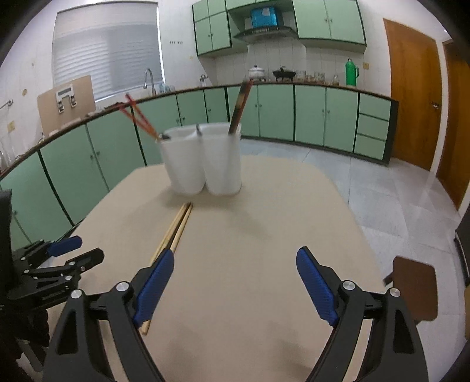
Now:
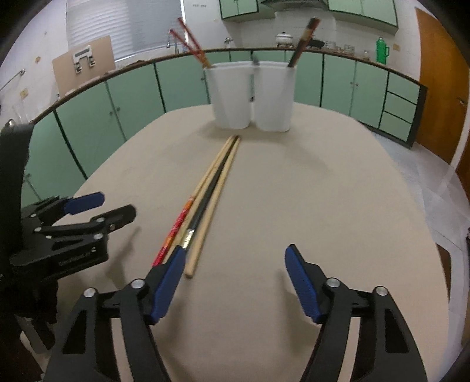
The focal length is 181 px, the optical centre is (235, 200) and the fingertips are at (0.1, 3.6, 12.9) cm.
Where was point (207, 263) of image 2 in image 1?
[162, 324]
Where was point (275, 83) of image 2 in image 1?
[219, 152]
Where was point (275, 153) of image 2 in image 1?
[220, 222]
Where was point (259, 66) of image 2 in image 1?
[202, 138]
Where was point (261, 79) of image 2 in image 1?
[205, 150]
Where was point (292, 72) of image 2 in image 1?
[234, 138]
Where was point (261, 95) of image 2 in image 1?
[208, 163]
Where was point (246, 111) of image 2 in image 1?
[199, 176]
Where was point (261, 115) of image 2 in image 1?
[211, 181]
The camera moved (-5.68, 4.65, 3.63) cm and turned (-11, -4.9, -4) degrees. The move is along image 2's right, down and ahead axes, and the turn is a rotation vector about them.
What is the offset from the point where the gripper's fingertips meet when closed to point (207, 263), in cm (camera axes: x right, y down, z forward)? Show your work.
Match in image 1: (162, 324)
Lens distortion: too large to triangulate
Depth: about 14.2 cm
Right of the camera: about -2.3 cm
Down from the camera: about 5.3 cm
Offset = (right, down, depth) - fingertips = (-2.3, 5.3, 14.2) - (0.1, 3.6, 12.9) = (-2.4, 1.7, 1.3) cm
Between the fingers? no
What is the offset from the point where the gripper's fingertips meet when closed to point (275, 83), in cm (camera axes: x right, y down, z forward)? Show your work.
Match in image 1: (219, 152)
Lens distortion: too large to triangulate
Depth: about 22.8 cm
Right of the camera: about 6.2 cm
Down from the camera: about -17.8 cm
Offset = (right, down, depth) - fingertips = (6.2, -17.8, 22.8) - (0.1, 3.6, 12.9) = (6.1, -21.4, 9.9) cm
Between the fingers? no
